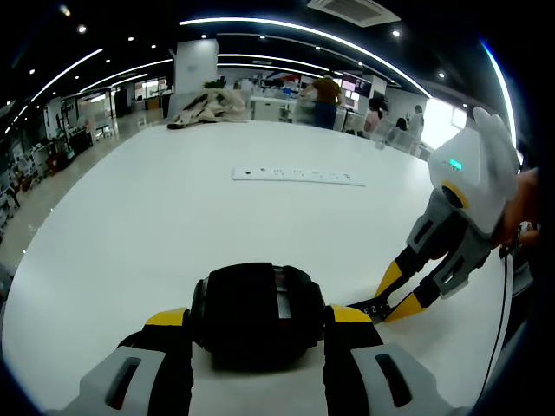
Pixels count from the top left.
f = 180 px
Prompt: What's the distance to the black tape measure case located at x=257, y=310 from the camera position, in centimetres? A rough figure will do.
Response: Around 7 cm

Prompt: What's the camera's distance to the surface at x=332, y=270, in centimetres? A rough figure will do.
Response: Around 20 cm

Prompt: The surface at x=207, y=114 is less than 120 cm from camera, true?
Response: Yes

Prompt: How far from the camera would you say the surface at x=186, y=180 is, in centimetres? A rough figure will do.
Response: Around 31 cm

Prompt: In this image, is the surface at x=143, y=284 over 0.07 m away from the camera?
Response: Yes

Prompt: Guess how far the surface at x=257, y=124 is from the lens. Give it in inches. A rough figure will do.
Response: Around 29 in

